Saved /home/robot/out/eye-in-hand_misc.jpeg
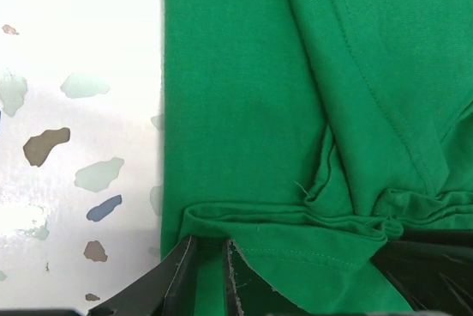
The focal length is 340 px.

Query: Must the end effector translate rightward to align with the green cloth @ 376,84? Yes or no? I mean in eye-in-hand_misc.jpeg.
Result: yes
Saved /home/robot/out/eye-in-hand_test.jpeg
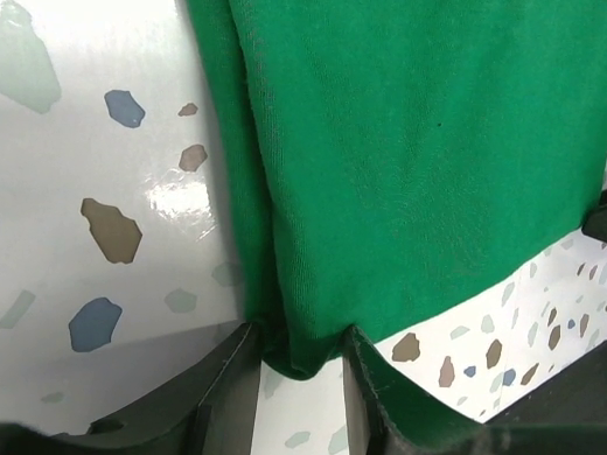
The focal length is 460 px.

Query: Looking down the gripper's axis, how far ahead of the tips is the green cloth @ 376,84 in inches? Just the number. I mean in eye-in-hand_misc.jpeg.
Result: 2.4
